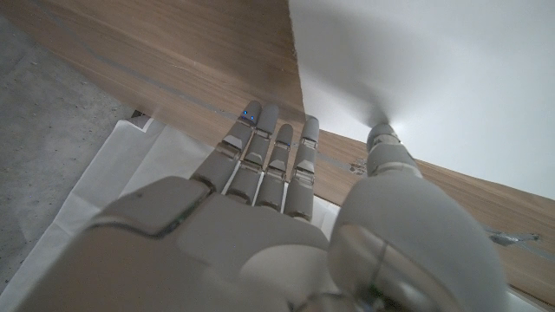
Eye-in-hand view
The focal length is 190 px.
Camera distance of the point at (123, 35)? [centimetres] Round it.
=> Roughly 20 centimetres from the viewpoint.
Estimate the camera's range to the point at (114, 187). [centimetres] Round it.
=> It's roughly 52 centimetres from the lens.
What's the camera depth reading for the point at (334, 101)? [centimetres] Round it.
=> It's roughly 14 centimetres from the lens.
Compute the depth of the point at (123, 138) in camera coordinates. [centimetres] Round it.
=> Close to 55 centimetres.
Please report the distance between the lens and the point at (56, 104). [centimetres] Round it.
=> The depth is 47 centimetres.
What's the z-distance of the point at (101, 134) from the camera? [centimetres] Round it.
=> About 56 centimetres from the camera.
